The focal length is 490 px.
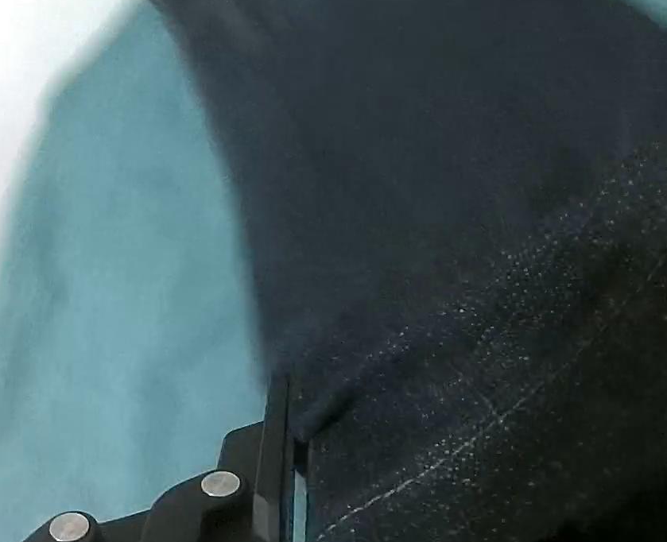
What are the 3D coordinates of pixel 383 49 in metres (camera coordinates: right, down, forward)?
(0.026, -0.109, 0.223)

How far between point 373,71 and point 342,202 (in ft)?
0.246

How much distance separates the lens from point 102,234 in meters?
0.384

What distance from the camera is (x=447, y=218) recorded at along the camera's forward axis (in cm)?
16.1

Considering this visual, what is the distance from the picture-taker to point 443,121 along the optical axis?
0.600ft

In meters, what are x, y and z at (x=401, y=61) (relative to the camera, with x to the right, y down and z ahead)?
(0.033, -0.097, 0.212)

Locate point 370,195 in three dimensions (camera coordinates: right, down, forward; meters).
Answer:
(0.014, -0.029, 0.186)

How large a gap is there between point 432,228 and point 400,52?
0.105 meters

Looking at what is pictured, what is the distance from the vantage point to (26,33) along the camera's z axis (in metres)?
0.946

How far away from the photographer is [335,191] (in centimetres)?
19.8

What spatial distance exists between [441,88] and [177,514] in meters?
0.182

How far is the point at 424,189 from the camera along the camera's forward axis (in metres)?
0.173

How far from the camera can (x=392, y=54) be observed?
0.218 meters

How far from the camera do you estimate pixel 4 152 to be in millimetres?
1078

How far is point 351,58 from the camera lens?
23.4 centimetres
